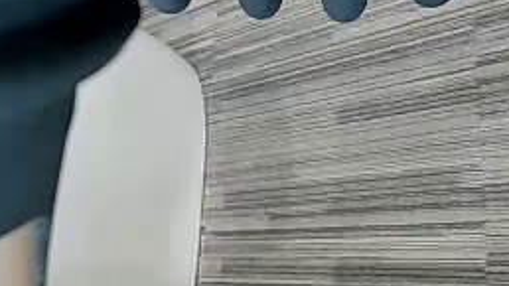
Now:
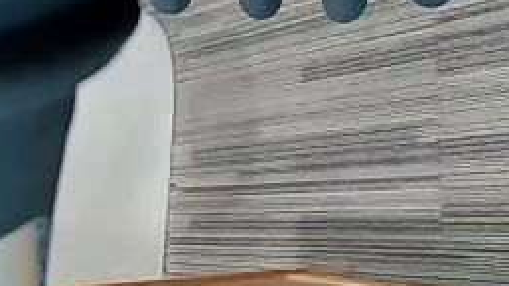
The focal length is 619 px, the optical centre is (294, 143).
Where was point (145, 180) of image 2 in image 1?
[175, 224]
